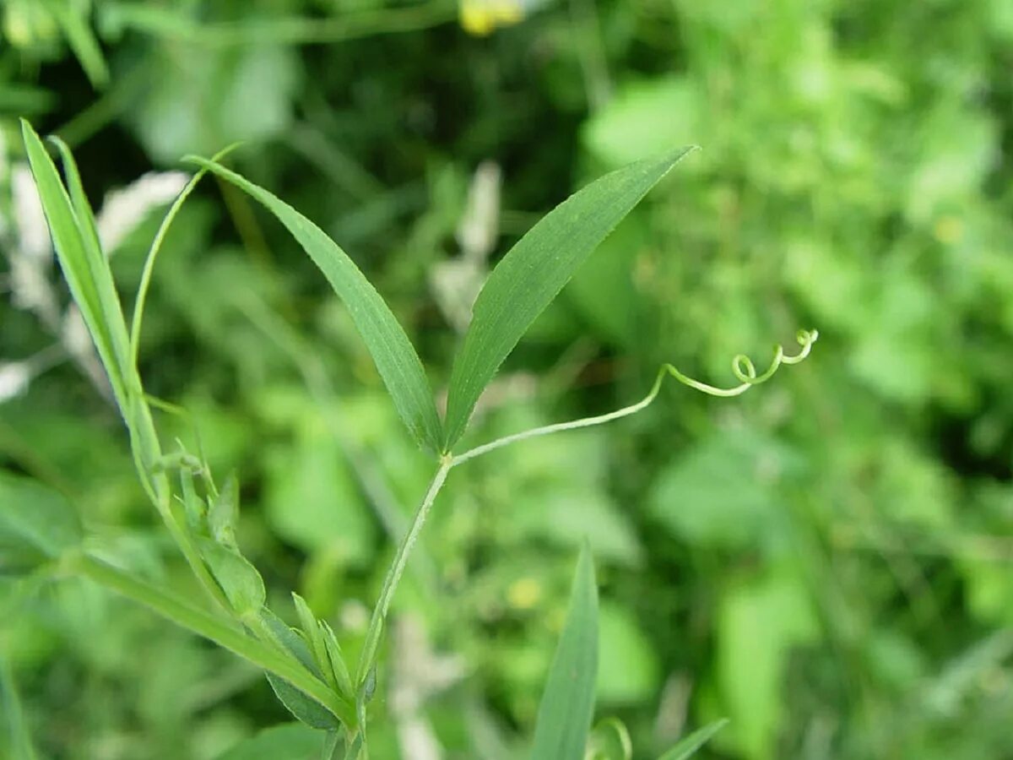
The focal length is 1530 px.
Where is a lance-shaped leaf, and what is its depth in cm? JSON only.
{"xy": [541, 278], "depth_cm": 11.8}
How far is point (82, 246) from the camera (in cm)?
11.2
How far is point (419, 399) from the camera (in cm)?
11.9
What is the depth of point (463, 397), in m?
0.118
